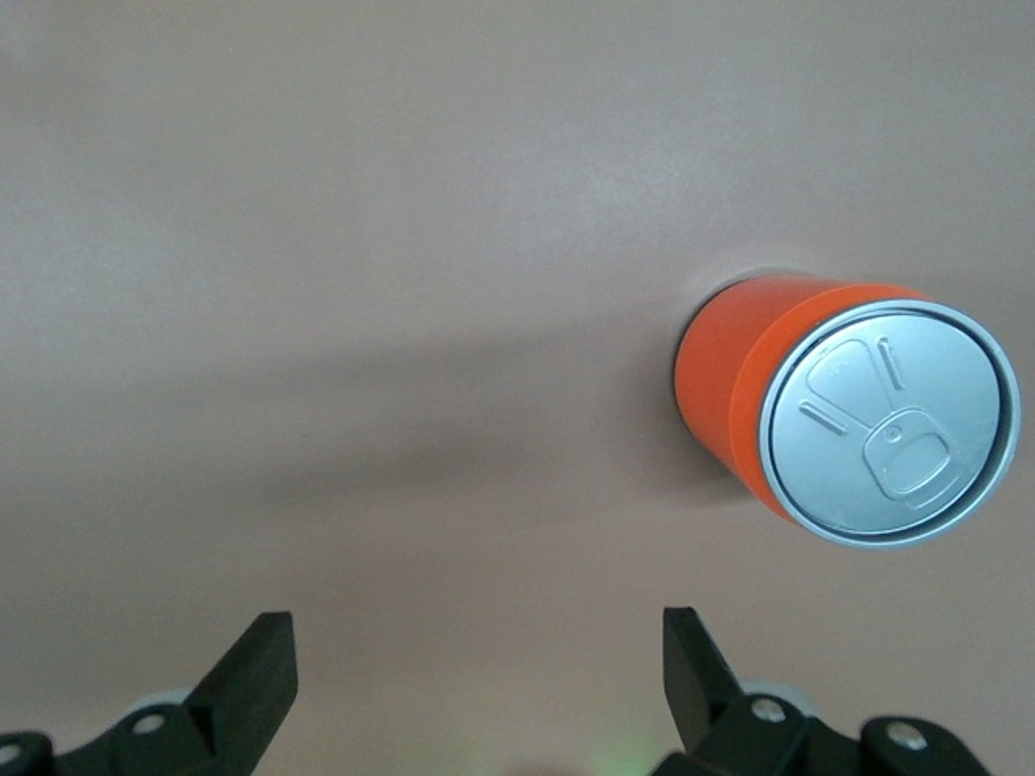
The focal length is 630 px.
Prompt: Before I do anything, I need to know how wide the can @ column 861, row 403 is. Give it in inches.
Response: about 6.5 inches

Prompt: real length of the can @ column 861, row 403 in inches?
Response: about 9.9 inches

Prompt: Find the distance between the can @ column 861, row 403 and the camera. Give it in inches.
Response: about 15.4 inches

